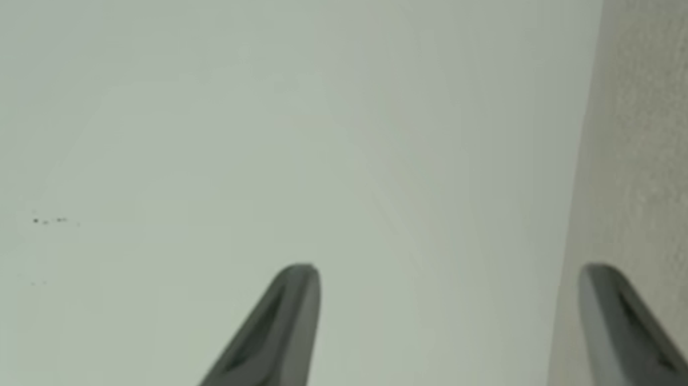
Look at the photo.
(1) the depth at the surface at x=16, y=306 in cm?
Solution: 76.4
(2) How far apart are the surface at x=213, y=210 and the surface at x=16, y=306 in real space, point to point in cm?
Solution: 25.6
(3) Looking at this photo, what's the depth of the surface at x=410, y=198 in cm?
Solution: 68.9
